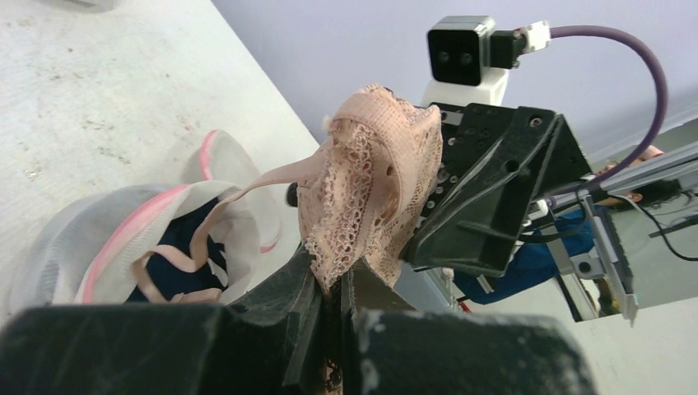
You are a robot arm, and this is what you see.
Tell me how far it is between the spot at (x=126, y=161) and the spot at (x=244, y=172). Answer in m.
Around 0.154 meters.

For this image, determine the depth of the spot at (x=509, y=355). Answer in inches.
Around 1.2 inches.

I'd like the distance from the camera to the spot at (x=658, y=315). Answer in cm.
Around 197.5 centimeters.

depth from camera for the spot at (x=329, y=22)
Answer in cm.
Around 62.6 centimeters.

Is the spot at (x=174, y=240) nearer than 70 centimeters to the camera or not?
Yep.

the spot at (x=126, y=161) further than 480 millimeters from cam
Nope.

